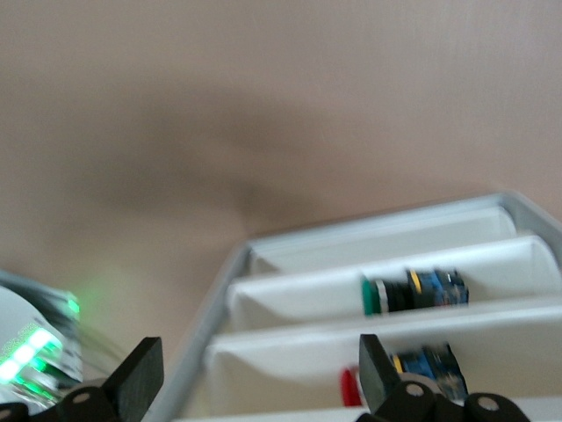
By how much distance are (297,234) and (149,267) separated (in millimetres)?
209

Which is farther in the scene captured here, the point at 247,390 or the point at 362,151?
the point at 362,151

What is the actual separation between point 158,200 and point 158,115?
9.9 cm

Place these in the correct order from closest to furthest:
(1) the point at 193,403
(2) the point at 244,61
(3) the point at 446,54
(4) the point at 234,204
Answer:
(1) the point at 193,403 < (3) the point at 446,54 < (2) the point at 244,61 < (4) the point at 234,204

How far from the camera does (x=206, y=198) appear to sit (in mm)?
382

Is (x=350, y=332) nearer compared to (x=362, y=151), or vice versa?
(x=350, y=332)

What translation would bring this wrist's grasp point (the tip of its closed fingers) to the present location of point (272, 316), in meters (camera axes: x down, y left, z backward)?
(0.030, 0.000, -0.142)

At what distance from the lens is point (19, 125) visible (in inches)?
15.06

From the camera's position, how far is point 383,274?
0.277 m

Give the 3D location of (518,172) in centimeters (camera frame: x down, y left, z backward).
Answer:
(-3.9, -21.8, -31.3)

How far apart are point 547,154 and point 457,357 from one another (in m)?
0.210

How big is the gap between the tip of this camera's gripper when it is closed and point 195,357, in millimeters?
99

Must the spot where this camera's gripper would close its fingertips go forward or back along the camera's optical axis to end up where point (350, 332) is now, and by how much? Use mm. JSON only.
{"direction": "forward", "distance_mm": 62}

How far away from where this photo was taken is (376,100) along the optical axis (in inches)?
12.12

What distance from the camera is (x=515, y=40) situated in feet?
0.888

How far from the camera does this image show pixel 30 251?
1.534 feet

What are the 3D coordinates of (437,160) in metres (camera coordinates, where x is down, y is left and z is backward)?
(-0.051, -0.146, -0.321)

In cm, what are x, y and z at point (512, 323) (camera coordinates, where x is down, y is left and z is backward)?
(6.5, -13.6, -20.1)

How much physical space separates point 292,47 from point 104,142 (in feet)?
0.752

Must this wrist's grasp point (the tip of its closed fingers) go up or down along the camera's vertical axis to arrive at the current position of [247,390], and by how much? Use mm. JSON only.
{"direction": "down", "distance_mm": 70}

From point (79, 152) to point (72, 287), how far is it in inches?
8.37

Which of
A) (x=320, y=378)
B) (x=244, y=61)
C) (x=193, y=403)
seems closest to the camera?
(x=193, y=403)

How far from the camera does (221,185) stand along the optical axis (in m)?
0.372

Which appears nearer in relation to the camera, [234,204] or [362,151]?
[362,151]

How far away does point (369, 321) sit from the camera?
227mm

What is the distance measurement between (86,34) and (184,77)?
0.340 feet

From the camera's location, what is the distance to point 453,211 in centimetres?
32.2
